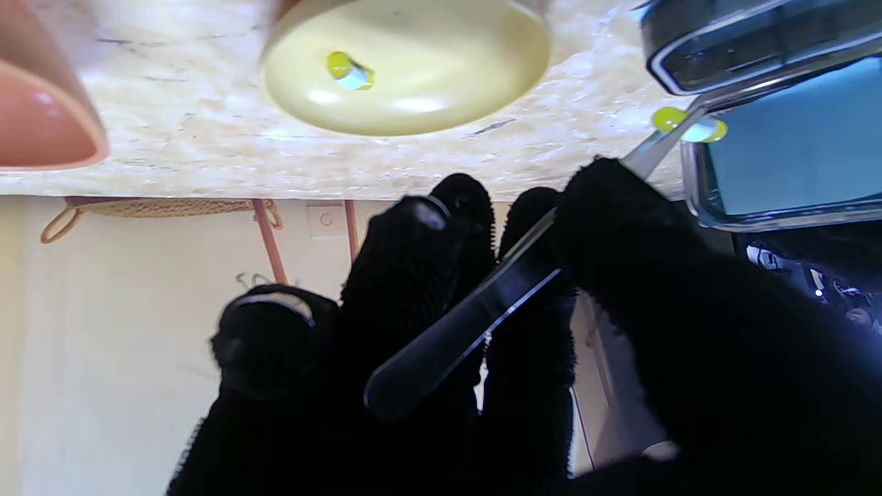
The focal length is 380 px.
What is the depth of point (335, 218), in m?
0.454
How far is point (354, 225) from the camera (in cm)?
46.7
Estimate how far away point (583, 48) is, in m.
0.159
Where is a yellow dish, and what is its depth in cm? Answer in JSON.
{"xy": [384, 67], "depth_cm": 14.8}
